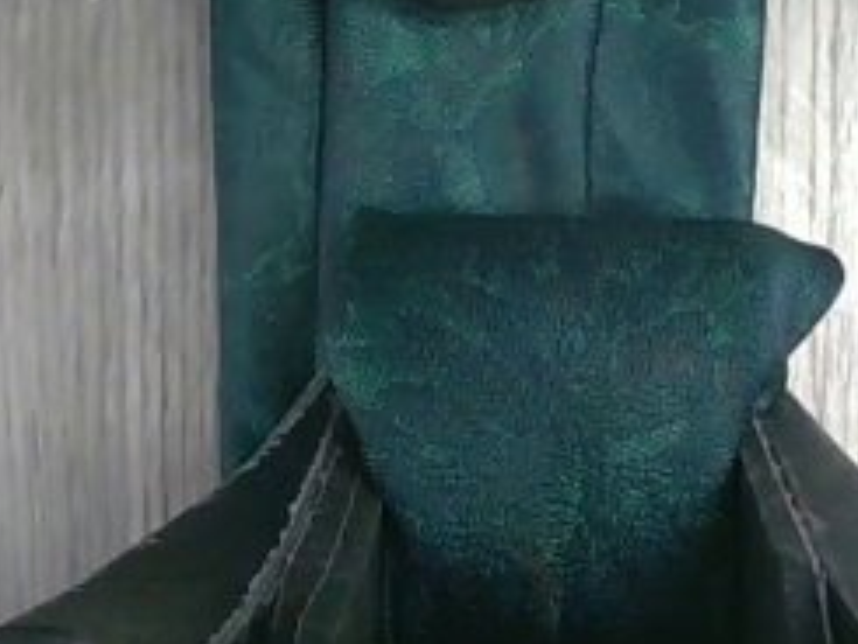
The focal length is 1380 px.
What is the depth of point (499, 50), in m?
0.148
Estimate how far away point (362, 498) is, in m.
0.110
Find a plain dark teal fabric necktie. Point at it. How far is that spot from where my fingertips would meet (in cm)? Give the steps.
Where the fingertips would meet: pixel (560, 389), depth ≈ 14.9 cm
Plain dark teal fabric necktie: pixel (436, 232), depth ≈ 12.9 cm
Ahead = object depth - fingertip depth = 12.9 - 14.9 = -2.0 cm
Right of the fingertips ≈ -1.1 cm
Down from the fingertips ≈ -1.7 cm
Distance = sqrt(ahead^2 + right^2 + down^2) = sqrt((-2.0)^2 + (-1.1)^2 + (-1.7)^2) = 2.8 cm
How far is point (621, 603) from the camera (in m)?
0.122
